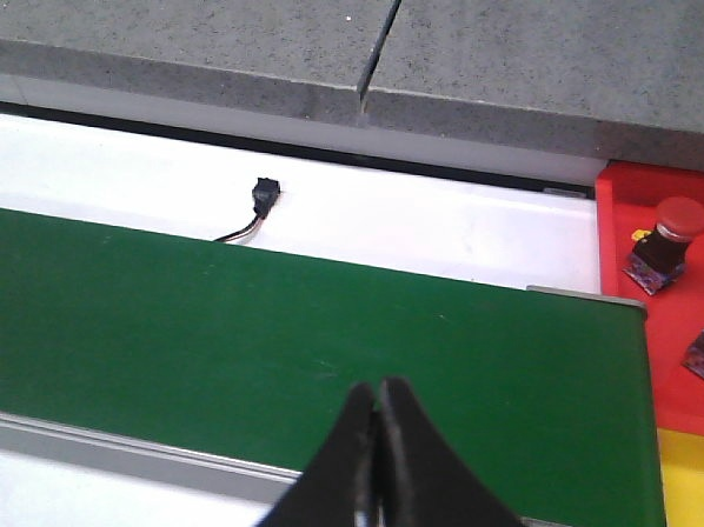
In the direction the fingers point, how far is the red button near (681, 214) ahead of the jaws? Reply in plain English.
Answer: Around 31 centimeters to go.
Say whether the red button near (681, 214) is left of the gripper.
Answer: no
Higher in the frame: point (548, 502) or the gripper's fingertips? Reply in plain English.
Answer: The gripper's fingertips are higher in the frame.
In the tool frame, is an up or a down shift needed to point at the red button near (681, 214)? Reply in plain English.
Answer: Move down.
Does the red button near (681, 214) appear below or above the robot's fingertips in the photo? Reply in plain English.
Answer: The red button near (681, 214) appears above the robot's fingertips in the photo.
